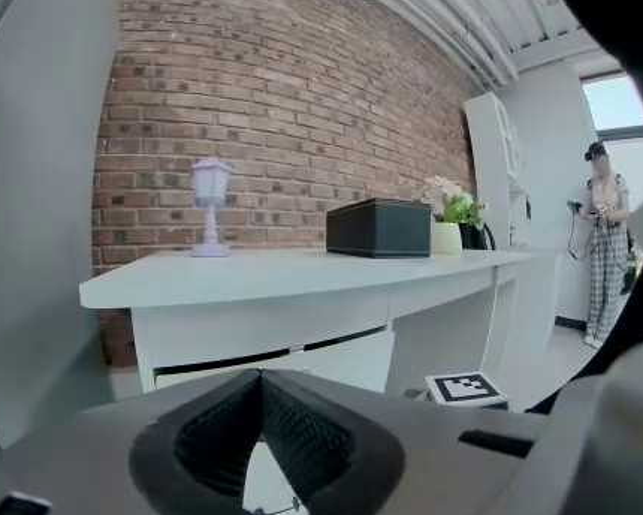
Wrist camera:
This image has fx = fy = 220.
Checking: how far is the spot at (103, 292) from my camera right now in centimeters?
It's about 9.5 centimetres away.
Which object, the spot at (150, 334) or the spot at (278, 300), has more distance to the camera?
The spot at (278, 300) is the farther one.
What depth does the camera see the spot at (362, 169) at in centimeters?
Maybe 104.2 centimetres.
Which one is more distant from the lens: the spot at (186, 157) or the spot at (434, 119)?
The spot at (434, 119) is the farther one.
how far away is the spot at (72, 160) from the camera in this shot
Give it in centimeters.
Roughly 28.6 centimetres from the viewpoint.
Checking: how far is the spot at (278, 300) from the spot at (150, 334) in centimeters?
The distance is about 12.5 centimetres.
